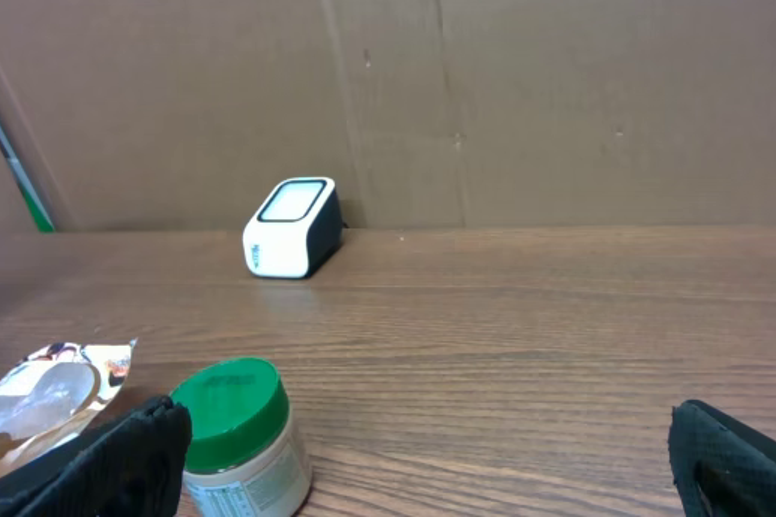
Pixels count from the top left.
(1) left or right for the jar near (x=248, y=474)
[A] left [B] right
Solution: A
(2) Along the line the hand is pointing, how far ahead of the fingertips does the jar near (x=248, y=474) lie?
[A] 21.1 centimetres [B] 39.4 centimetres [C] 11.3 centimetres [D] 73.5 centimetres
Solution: C
